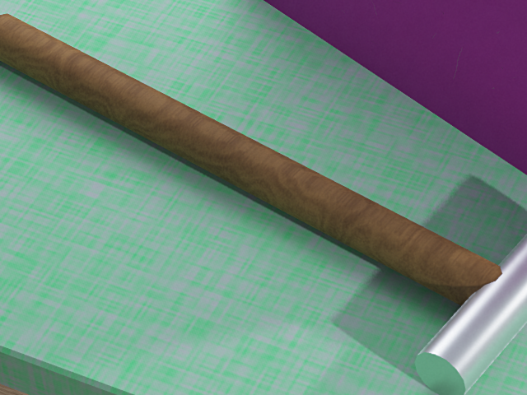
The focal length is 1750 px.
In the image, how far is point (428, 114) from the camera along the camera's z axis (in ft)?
2.978

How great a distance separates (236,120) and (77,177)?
0.089m

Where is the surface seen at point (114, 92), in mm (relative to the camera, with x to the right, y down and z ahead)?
(-76, -54, 892)

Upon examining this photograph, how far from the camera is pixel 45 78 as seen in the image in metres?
0.916

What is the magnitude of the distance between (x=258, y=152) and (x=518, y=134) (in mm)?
129

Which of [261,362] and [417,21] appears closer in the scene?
[261,362]

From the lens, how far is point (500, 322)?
77.7 cm

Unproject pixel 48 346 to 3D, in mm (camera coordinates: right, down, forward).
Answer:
(-99, 69, 807)

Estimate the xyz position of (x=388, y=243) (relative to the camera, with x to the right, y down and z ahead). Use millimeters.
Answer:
(58, 22, 816)

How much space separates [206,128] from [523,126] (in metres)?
0.156

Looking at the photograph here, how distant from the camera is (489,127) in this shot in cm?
87.7

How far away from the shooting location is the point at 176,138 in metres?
0.874

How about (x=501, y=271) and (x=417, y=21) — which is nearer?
(x=501, y=271)

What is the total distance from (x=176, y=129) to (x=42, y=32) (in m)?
0.106

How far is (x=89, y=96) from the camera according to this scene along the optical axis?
0.901 metres

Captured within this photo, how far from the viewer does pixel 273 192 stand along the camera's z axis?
0.847 m

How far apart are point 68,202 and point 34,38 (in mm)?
103

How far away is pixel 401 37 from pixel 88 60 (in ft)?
0.532

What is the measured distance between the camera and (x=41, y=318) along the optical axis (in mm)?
819

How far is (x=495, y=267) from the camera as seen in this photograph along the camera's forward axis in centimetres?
79.9
